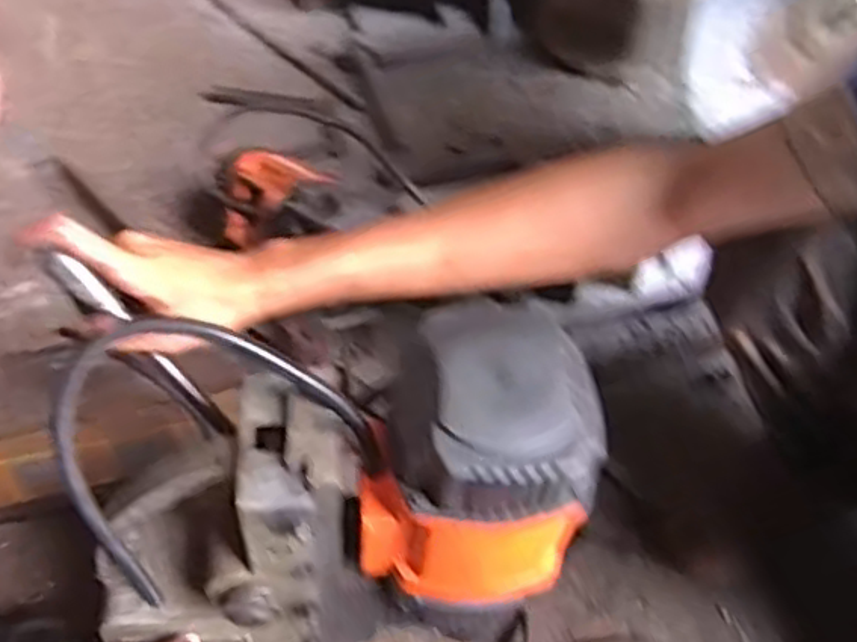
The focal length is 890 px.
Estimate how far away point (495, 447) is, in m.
0.48
